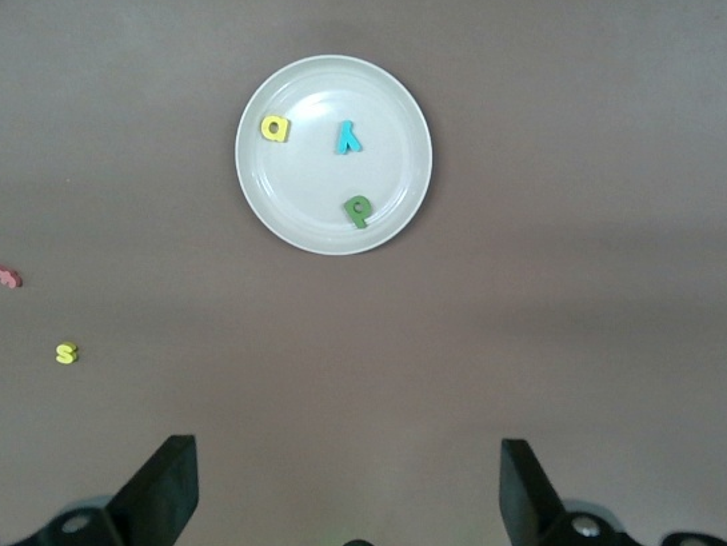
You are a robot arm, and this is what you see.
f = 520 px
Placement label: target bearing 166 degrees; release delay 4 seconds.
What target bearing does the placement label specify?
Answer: The placement label specifies a target bearing of 166 degrees.
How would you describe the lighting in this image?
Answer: The lighting is soft and somewhat dim, with a bright reflection visible on the plate.
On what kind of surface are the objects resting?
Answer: A plain, greyish-brown flat surface.
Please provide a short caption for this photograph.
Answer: Colourful toy letters lie on and around a round, pale plate, with dark gripper fingers at the lower edge.
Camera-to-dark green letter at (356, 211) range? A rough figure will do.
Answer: Approx. 0.55 meters
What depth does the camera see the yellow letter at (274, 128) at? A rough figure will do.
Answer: Approx. 0.53 meters
